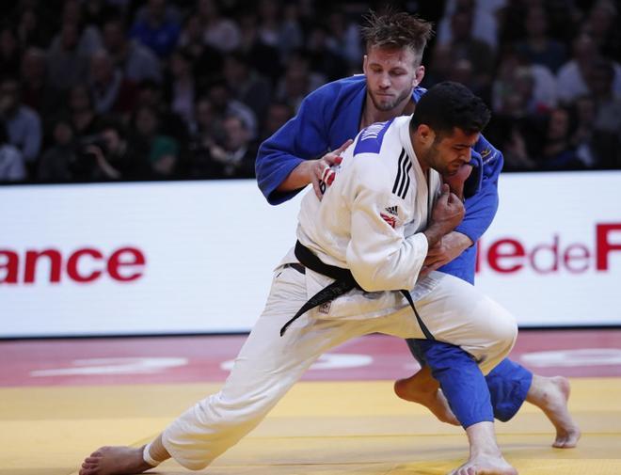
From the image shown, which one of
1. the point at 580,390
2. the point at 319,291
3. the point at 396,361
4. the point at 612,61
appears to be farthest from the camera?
the point at 612,61

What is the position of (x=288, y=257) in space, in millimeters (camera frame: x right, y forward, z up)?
(-81, 7562, -72)

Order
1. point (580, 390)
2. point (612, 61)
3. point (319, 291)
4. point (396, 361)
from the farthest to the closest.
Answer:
point (612, 61), point (396, 361), point (580, 390), point (319, 291)

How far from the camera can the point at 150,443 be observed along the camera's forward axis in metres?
7.45

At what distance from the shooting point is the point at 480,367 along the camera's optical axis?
7.36m

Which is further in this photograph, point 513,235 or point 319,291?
point 513,235

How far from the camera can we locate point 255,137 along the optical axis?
18.7m

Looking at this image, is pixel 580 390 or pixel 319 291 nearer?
pixel 319 291

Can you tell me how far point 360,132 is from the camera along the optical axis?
706 cm

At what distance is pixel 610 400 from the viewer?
400 inches

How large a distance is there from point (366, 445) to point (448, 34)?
12.2 m

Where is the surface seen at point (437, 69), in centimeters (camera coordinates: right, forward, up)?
(116, 1881, 153)

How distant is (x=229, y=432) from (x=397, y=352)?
6.63 metres

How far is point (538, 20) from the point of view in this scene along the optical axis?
1955cm

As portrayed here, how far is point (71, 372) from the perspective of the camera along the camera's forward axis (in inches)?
501

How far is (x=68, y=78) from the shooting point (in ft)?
68.1

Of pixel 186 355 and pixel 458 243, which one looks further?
pixel 186 355

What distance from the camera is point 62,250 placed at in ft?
49.1

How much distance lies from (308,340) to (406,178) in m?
0.86

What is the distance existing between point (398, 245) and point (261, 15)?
15.2 meters

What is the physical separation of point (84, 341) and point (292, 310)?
7.77 metres

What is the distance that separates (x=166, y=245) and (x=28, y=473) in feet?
24.0

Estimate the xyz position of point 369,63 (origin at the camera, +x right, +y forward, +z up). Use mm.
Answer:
(217, 7629, 641)
